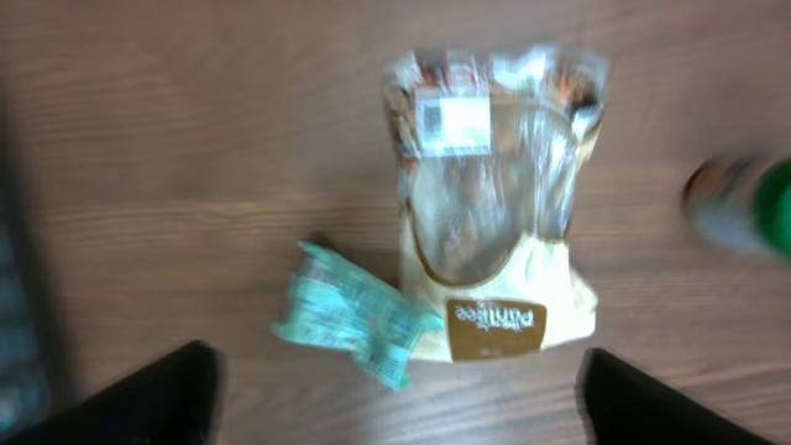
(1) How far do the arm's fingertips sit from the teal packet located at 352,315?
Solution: About 21.0 centimetres
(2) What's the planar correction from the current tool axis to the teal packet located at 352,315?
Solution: Left by 3.3 centimetres; down by 12.2 centimetres
